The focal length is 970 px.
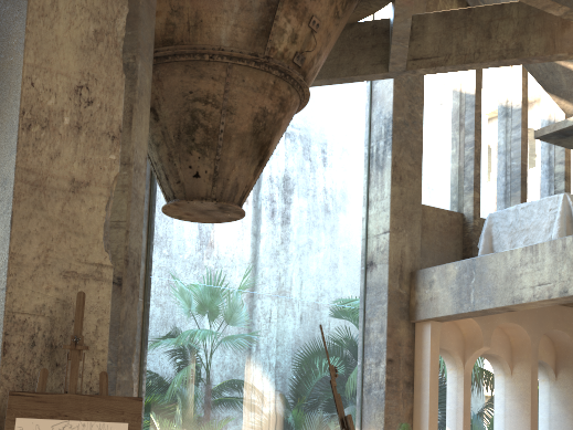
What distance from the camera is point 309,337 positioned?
56.5m

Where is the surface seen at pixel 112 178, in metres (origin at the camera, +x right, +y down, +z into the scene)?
(-1.03, -0.21, 5.76)

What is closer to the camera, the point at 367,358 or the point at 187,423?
the point at 367,358

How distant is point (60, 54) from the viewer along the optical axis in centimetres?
575

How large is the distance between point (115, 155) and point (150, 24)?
2.43 meters

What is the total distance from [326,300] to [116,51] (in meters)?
51.0

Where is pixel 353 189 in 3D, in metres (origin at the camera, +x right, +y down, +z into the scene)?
(4.12, -1.49, 60.75)

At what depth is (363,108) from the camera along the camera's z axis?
61270 mm

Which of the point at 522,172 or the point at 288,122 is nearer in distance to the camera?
the point at 288,122

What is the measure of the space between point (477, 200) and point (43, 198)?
32.8 feet

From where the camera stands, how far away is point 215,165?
9215 mm

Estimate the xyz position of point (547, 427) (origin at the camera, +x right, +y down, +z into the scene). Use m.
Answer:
(13.96, 11.33, 51.55)

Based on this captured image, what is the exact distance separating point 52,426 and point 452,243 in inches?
405

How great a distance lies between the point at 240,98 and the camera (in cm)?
916

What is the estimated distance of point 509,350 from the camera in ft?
48.0

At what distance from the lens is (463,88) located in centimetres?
1521

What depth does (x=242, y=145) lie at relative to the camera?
9.29m

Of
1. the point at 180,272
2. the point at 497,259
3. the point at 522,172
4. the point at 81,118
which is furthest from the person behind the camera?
the point at 180,272

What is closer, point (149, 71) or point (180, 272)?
point (149, 71)

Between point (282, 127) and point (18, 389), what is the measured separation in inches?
199

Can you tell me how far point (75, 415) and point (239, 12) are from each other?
5.00 m

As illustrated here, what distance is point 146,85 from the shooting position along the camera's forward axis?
780 centimetres

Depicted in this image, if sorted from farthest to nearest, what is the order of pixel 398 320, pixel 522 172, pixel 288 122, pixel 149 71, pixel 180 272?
pixel 180 272, pixel 522 172, pixel 398 320, pixel 288 122, pixel 149 71
